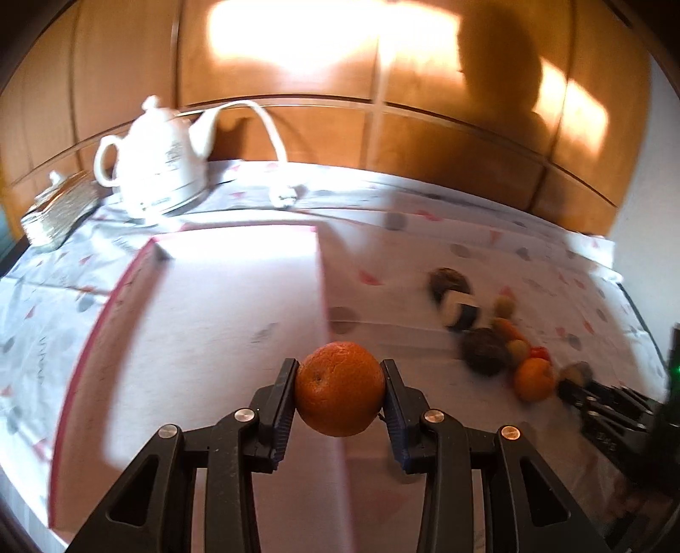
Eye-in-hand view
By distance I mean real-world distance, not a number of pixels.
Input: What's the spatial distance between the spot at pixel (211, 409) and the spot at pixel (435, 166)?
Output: Close to 50.7 centimeters.
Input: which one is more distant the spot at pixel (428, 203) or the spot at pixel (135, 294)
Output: The more distant is the spot at pixel (428, 203).
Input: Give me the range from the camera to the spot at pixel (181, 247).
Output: Close to 24.7 centimeters.
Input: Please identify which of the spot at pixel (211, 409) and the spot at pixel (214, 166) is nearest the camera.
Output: It's the spot at pixel (211, 409).
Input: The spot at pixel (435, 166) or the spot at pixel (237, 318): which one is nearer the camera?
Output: The spot at pixel (237, 318) is nearer.
